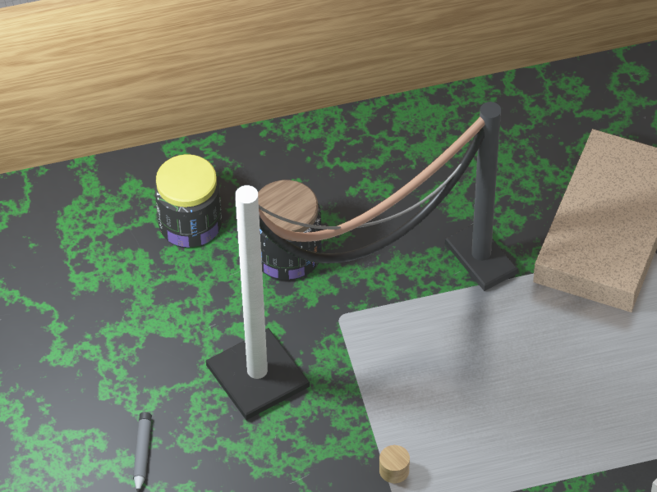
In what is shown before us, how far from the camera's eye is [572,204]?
10.681 feet

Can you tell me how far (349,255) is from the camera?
3.062m

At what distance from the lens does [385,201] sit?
9.938 ft

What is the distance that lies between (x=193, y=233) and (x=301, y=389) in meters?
0.266

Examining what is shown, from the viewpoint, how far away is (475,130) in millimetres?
3018

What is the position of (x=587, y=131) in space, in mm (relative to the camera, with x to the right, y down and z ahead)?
(351, -155, 3384)

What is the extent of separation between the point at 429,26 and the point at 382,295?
37.9 cm

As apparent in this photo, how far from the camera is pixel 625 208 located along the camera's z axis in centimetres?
325.1

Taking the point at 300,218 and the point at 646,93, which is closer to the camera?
the point at 300,218

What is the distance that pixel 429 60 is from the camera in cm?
339.0

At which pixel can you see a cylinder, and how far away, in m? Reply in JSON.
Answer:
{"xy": [394, 464], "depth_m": 3.038}

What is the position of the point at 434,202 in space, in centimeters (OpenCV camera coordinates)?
(13.0, -5.3, 308.6)

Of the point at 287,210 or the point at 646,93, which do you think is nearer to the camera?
the point at 287,210

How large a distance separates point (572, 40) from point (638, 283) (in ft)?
1.380

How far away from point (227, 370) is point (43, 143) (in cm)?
42.7

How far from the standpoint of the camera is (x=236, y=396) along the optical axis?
10.225ft

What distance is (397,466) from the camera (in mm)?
3036
